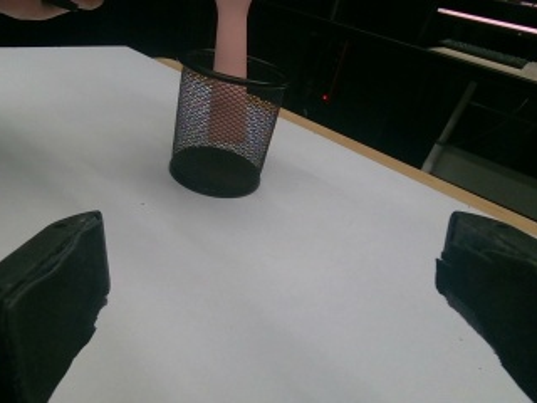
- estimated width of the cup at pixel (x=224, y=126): 8 centimetres
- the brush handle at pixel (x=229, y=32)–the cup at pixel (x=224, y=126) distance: 7 centimetres
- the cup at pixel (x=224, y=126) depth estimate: 27 centimetres
